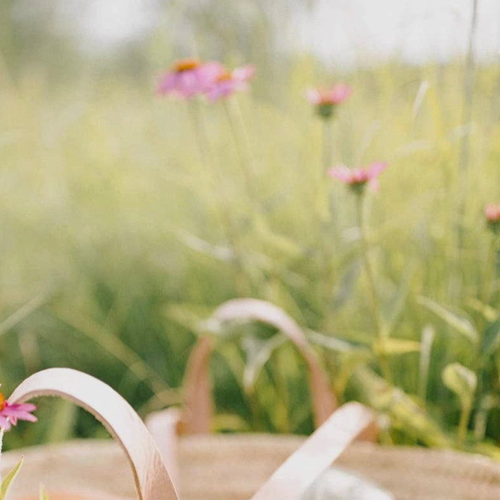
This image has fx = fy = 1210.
How far away from the viewer does the second leather handle at (205, 347) sit? Measure in millimeters. -> 1046
please estimate depth for the leather handle loop at (144, 477)
Measure in millimeters. -> 729
Looking at this photo, what's the depth of point (409, 471)? Measure in millimeters. -> 1007
Does point (287, 26) fall at a range of less than 500 mm from the camera? Yes or no? -> No.
What is the Euclidean distance between the leather handle loop at (144, 477) and the second leather handle at (205, 347)? Measure in millimeters. -> 331
I'm trying to figure out if point (461, 497) or point (171, 366) is closer to the camera. Which? -> point (461, 497)
